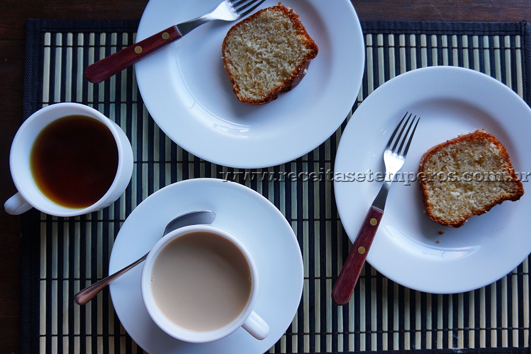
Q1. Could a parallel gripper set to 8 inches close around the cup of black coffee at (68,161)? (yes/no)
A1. Yes

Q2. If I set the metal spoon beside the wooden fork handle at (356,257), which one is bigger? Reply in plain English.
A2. By real-world size, the winner out of the metal spoon and the wooden fork handle at (356,257) is the metal spoon.

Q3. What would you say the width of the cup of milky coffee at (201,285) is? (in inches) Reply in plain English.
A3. The physical width of the cup of milky coffee at (201,285) comes out to 3.6 inches.

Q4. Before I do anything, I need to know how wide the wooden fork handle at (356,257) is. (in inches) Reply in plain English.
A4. The wooden fork handle at (356,257) is roughly 0.6 inches across.

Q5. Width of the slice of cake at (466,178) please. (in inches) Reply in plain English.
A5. The width of the slice of cake at (466,178) is 3.2 inches.

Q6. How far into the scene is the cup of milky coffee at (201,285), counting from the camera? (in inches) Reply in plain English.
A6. The range from the camera to the cup of milky coffee at (201,285) is 17.2 inches.

